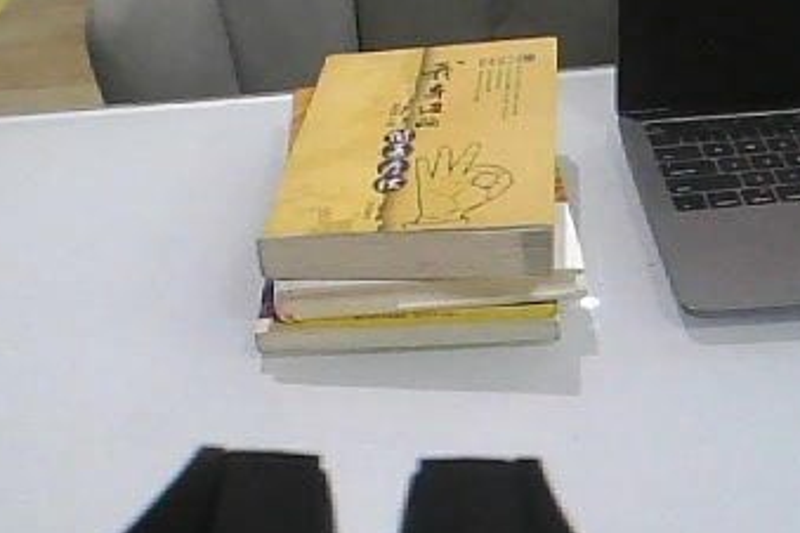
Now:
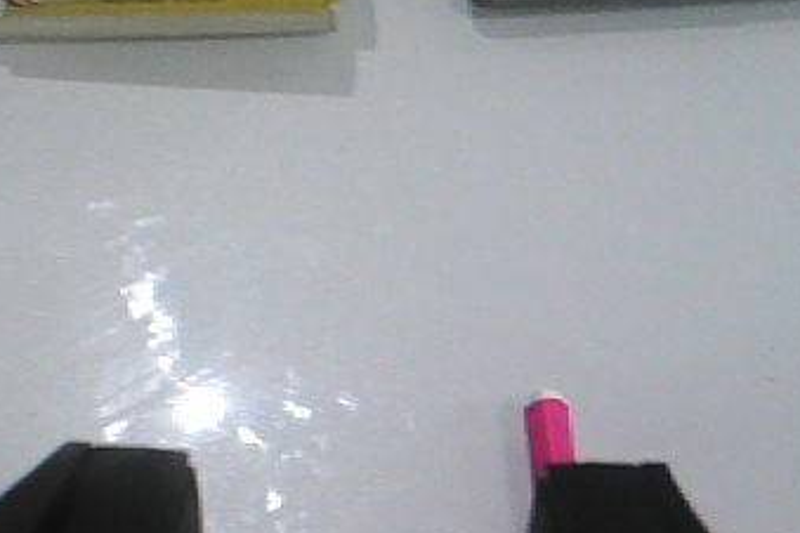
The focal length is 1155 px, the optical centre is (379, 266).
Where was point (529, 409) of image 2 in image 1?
out of view
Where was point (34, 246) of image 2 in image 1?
hidden
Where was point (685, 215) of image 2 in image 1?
out of view
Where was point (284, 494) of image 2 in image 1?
out of view
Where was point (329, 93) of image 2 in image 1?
[555, 391]
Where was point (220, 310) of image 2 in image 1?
out of view
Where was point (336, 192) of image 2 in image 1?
[567, 476]
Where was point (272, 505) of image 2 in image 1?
out of view
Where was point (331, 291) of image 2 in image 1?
out of view
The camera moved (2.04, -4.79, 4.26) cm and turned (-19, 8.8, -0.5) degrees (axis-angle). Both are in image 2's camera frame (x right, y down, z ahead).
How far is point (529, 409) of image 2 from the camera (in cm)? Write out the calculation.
Same point in image 1: out of view, so can't triangulate
Estimated depth ≈ 39.8 cm
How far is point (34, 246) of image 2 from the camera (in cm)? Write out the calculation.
Same point in image 1: hidden, so can't triangulate
Estimated depth ≈ 44.8 cm
